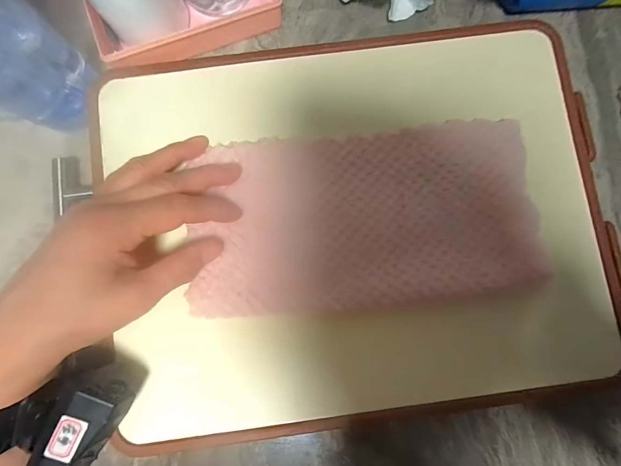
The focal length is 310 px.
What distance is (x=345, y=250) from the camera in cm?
20.1

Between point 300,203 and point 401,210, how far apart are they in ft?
0.22

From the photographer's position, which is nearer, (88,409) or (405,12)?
(88,409)

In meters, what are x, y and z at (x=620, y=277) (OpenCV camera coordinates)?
(0.209, 0.030, 0.206)

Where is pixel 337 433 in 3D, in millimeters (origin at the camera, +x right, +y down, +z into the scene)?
(19, 140, 213)

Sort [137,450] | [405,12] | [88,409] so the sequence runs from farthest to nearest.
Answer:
1. [405,12]
2. [137,450]
3. [88,409]

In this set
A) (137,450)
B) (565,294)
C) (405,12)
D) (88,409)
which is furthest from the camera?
(405,12)

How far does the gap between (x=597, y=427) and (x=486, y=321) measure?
11.6 centimetres

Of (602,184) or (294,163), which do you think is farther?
(602,184)

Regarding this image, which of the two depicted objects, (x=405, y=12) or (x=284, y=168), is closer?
(x=284, y=168)

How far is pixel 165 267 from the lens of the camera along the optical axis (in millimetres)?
176

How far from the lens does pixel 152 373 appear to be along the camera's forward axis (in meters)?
0.20

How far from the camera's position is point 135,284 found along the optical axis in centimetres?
16.5

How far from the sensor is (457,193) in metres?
0.21

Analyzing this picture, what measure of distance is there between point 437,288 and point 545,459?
150 mm

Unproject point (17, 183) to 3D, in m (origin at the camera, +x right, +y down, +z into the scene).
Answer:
(-0.225, -0.038, 0.235)

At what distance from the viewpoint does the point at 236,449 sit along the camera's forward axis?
0.702 feet

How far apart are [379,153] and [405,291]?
9.4cm

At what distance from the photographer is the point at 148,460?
0.21 metres

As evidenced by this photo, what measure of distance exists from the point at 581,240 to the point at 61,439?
13.65 inches

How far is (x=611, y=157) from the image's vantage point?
0.23 meters

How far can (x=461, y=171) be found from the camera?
20.8cm

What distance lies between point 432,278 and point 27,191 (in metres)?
0.30
